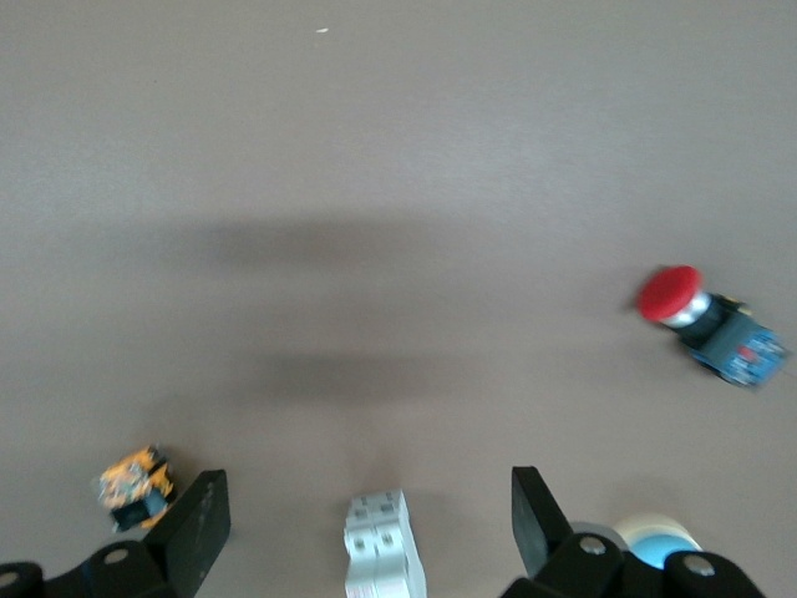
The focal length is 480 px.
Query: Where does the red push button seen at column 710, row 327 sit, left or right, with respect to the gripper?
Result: Right
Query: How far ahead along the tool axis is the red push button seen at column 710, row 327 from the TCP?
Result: 10.7 cm
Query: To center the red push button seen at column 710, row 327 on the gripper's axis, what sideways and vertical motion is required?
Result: 18.5 cm right / 3.3 cm up
